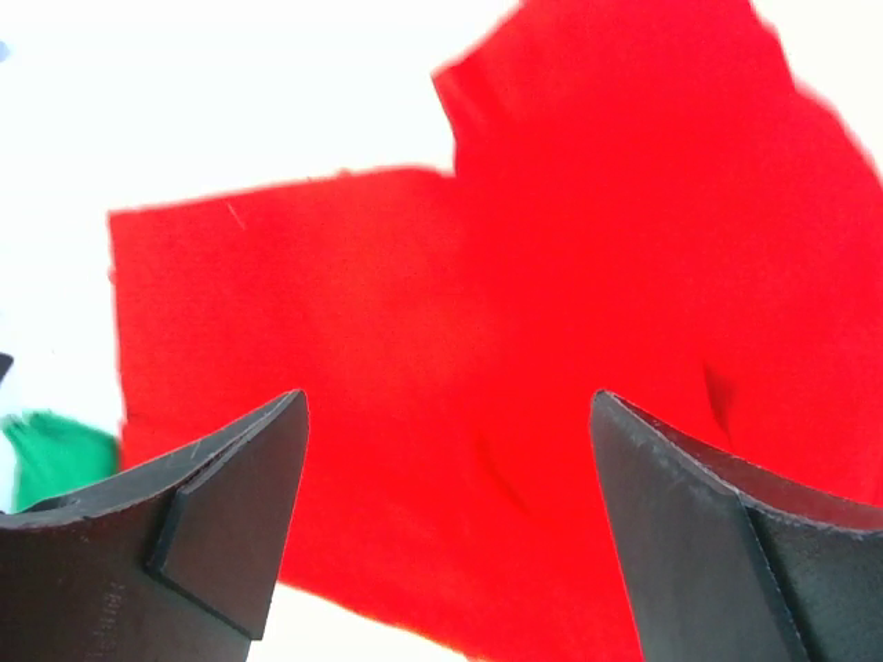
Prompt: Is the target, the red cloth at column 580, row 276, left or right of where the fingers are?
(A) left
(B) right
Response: B

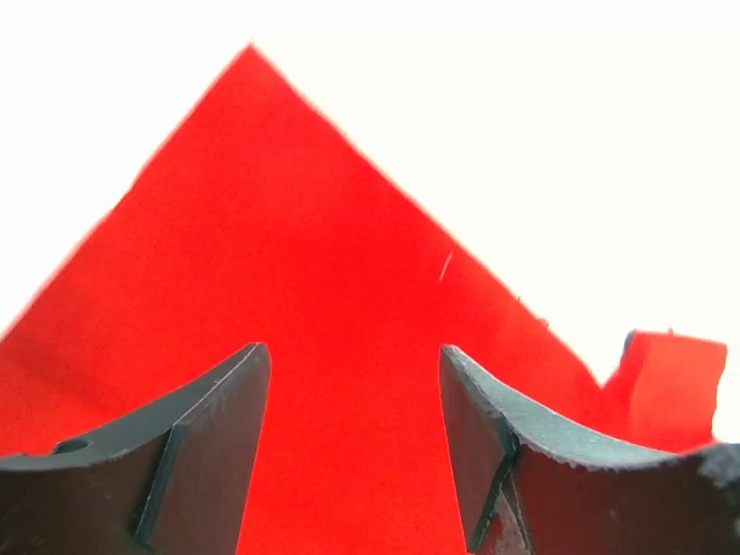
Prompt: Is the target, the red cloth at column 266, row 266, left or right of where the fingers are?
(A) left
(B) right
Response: A

